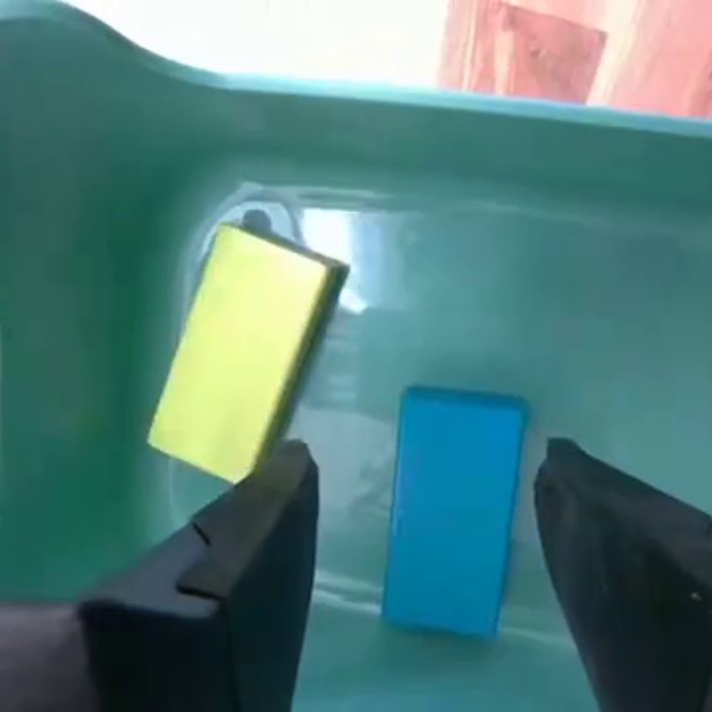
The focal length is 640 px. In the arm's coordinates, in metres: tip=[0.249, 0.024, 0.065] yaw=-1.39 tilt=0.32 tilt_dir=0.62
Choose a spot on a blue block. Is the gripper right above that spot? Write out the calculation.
Blue block: pixel (459, 455)
Spot straight below the gripper: (434, 432)
Offset right in the image ≈ 0.006 m
Offset up in the image ≈ -0.005 m
Image right, in the arm's axes = (cos(yaw), sin(yaw)) = (cos(-1.39), sin(-1.39)) = (0.180, -0.984)
Image up, in the arm's axes = (-sin(yaw), cos(yaw)) = (0.984, 0.180)
Move = offset right × image right + offset up × image up = 0.006 × (0.180, -0.984) + (-0.005) × (0.984, 0.180) = (-0.004, -0.007) m
New position = tip + move = (0.249, 0.024) + (-0.004, -0.007) = (0.245, 0.017) m
Distance to move = √((-0.004)² + (-0.007)²) = 0.008 m
Lined up (within 0.02 m)? 0.008 < 0.02, so yes
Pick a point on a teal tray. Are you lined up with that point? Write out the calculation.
Teal tray: pixel (705, 279)
Spot straight below the gripper: (434, 432)
Offset right in the image ≈ 0.066 m
Offset up in the image ≈ 0.037 m
Image right, in the arm's axes = (cos(yaw), sin(yaw)) = (cos(-1.39), sin(-1.39)) = (0.180, -0.984)
Image up, in the arm's axes = (-sin(yaw), cos(yaw)) = (0.984, 0.180)
Move = offset right × image right + offset up × image up = 0.066 × (0.180, -0.984) + 0.037 × (0.984, 0.180) = (0.048, -0.058) m
New position = tip + move = (0.249, 0.024) + (0.048, -0.058) = (0.297, -0.034) m
Distance to move = √(0.048² + (-0.058)²) = 0.075 m
Lined up (within 0.02 m)? 0.075 ≥ 0.02, so no
